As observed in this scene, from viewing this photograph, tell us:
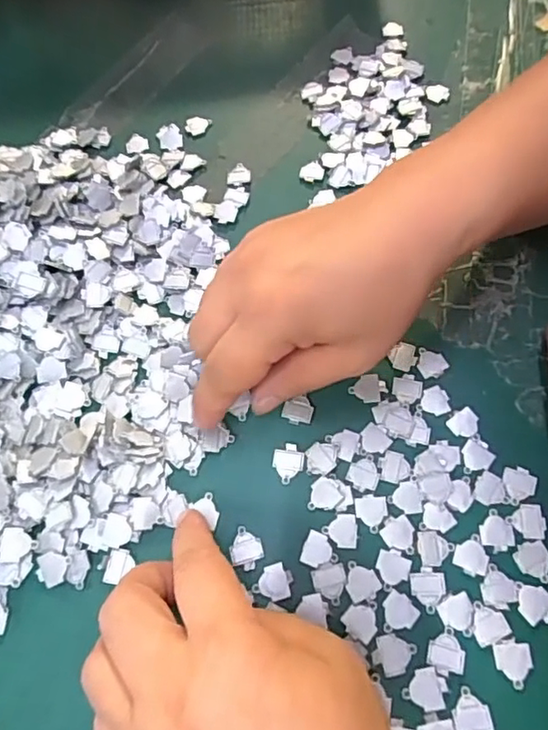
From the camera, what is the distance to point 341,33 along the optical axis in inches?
14.68

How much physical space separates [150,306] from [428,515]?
6.71 inches

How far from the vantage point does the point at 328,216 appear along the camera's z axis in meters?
0.225

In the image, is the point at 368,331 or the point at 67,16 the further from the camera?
the point at 67,16

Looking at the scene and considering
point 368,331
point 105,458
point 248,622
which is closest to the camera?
point 248,622

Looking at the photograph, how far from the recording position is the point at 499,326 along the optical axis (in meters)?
0.288

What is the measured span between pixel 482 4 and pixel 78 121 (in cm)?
29.3

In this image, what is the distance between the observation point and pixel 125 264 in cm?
30.8

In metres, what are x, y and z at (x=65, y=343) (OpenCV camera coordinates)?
(-0.106, -0.013, 0.291)

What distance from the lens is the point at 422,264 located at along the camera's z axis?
0.217m

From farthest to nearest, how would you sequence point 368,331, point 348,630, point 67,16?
point 67,16 > point 348,630 > point 368,331

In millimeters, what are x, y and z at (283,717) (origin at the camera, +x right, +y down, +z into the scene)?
(3, 102, 178)

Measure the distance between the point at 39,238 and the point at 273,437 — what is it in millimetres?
164

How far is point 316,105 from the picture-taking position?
347 mm

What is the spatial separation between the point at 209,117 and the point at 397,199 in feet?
0.613

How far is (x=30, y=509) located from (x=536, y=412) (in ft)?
0.779

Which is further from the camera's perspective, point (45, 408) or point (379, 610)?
point (45, 408)

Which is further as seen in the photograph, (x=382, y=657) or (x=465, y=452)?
(x=465, y=452)

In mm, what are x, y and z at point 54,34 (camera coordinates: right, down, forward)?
(-161, -245, 396)

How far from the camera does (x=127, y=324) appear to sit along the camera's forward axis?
29.4 cm

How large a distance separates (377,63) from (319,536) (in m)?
0.293

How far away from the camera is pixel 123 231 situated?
30.9cm

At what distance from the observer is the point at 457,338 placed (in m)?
0.288
